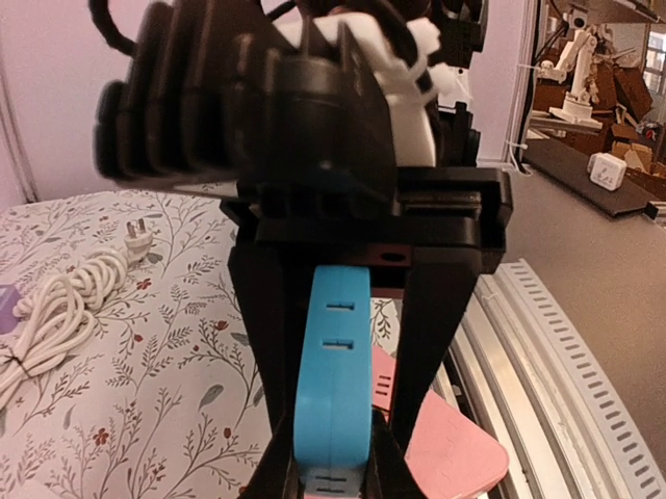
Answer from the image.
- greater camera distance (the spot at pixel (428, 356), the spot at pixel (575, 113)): spot at pixel (575, 113)
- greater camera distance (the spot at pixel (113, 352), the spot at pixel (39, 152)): spot at pixel (39, 152)
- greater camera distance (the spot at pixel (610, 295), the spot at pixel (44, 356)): spot at pixel (610, 295)
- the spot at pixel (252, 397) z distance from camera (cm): 24
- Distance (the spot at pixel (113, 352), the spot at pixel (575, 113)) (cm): 136
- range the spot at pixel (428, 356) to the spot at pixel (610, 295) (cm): 37
